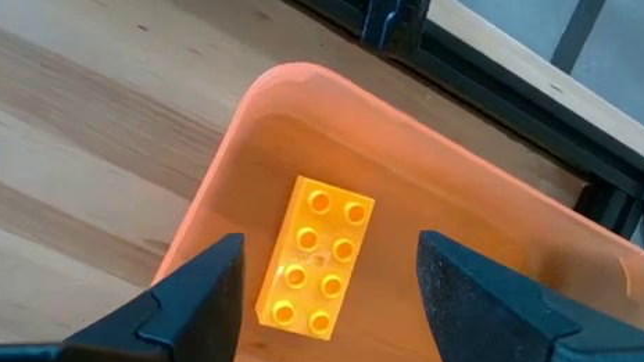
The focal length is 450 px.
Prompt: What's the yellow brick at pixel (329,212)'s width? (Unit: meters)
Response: 0.034 m

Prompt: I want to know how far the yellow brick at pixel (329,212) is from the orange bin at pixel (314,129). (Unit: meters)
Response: 0.041 m

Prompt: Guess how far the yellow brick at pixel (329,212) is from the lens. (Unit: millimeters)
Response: 187 mm

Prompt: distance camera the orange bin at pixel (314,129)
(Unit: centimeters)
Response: 20.5 cm

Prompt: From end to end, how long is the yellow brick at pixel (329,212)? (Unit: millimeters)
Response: 63 mm

